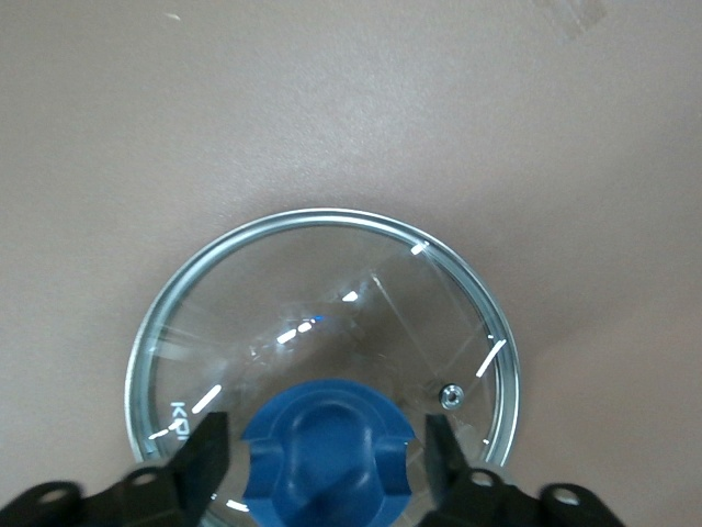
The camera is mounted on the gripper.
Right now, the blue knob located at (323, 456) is 16mm from the gripper tips.
